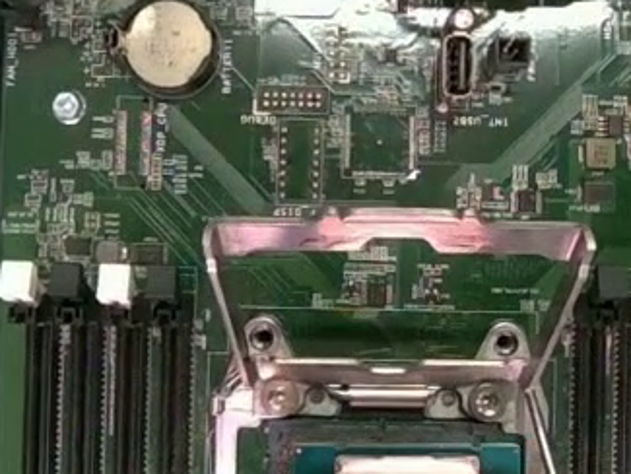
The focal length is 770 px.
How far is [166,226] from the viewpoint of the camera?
0.181 m

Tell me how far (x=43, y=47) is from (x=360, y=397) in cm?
10.9

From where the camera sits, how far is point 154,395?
0.581 ft

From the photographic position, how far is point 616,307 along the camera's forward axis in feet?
0.535

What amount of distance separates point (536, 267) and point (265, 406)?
0.069 m

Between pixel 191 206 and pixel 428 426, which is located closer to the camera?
pixel 428 426

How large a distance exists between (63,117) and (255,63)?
0.046 m

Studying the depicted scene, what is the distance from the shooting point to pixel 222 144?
180 millimetres

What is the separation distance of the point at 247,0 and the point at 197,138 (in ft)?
0.113

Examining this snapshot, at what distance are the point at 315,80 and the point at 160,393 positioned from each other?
8.0cm

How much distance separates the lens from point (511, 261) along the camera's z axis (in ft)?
0.579

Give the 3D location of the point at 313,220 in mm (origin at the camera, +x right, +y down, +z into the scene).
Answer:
(0, -4, 178)

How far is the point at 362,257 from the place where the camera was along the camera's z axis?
178mm

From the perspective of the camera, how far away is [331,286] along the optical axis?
178 mm

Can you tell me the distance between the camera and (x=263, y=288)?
0.586 feet

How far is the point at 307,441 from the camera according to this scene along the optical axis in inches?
6.05

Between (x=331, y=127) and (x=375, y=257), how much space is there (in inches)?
1.26

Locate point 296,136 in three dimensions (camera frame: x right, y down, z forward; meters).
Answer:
(-0.004, -0.023, 0.180)

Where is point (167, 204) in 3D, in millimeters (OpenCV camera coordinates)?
(-34, -7, 181)
